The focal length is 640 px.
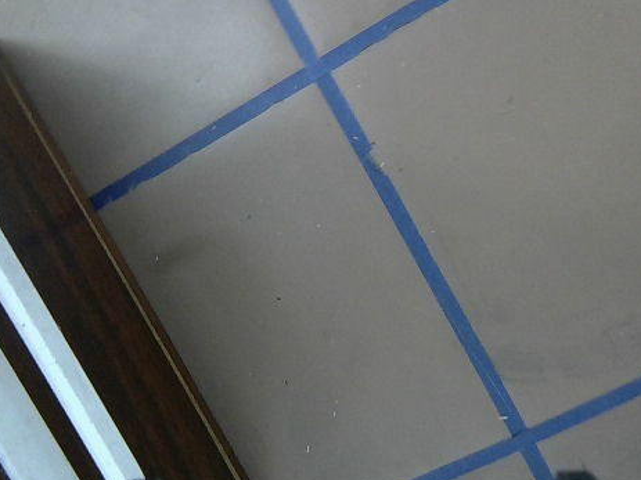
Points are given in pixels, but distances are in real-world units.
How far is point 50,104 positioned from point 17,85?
0.02 metres

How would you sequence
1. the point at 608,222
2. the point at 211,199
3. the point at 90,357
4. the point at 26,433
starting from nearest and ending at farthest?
1. the point at 26,433
2. the point at 90,357
3. the point at 608,222
4. the point at 211,199

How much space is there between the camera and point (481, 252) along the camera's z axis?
0.37 m

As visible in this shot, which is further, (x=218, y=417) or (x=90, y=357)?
(x=218, y=417)

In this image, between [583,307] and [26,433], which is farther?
[583,307]

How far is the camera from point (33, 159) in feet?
1.18

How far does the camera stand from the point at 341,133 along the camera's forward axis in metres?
0.37

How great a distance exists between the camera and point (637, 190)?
1.154ft

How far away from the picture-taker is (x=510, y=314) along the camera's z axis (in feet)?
1.21

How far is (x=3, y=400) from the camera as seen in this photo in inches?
9.48

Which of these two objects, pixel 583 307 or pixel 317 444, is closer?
pixel 583 307

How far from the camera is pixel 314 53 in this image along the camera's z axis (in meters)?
0.37

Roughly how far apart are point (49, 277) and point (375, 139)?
0.19 metres

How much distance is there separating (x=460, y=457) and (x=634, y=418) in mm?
102

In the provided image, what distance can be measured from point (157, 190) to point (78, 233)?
0.174 ft

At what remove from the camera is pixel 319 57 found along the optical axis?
0.37 metres

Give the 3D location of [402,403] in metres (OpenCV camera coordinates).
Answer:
(0.049, 0.099, 0.385)

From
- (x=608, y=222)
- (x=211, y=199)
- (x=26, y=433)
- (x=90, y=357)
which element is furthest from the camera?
(x=211, y=199)

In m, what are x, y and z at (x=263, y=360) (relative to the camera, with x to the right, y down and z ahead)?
(-0.035, 0.074, 0.393)

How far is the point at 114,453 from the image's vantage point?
237 mm

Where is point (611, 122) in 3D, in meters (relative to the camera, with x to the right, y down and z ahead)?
(0.157, -0.064, 0.349)

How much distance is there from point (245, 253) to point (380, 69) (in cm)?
13.3

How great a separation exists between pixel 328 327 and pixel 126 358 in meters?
0.12
